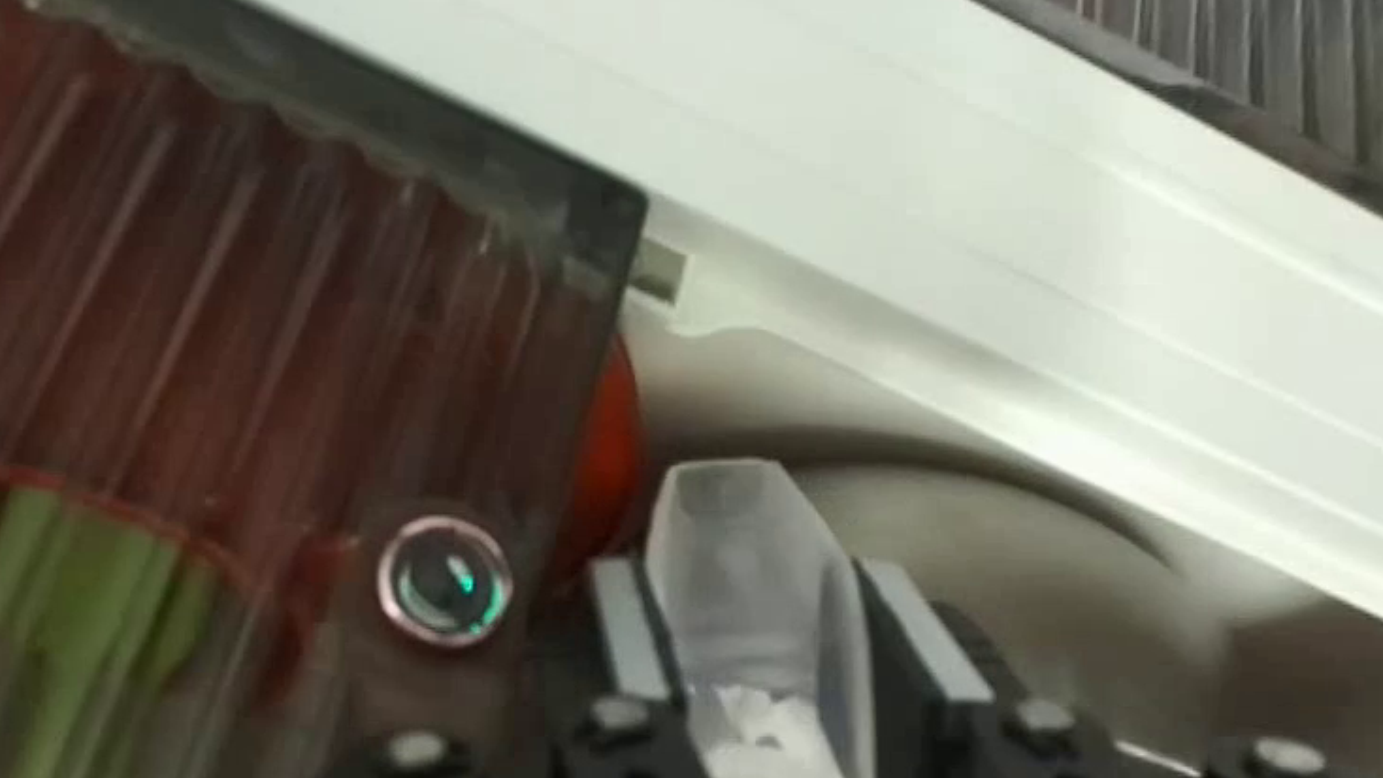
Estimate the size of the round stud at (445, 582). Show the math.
True size ~ 1.5 cm
Edge pixels: (380, 556), (508, 607)
Apparent size = sqrt((508 - 380)**2 + (607 - 556)**2) = 138 px
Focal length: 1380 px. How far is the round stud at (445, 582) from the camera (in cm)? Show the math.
Depth = focal length * true size / apparent size = 1380 * 1.5 / 138 = 15.0 cm
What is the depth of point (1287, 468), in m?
0.19
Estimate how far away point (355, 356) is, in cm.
16.7
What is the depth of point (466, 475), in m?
0.17
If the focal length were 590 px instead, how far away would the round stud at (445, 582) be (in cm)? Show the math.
Depth = focal length * true size / apparent size = 590 * 1.5 / 138 = 6.4 cm
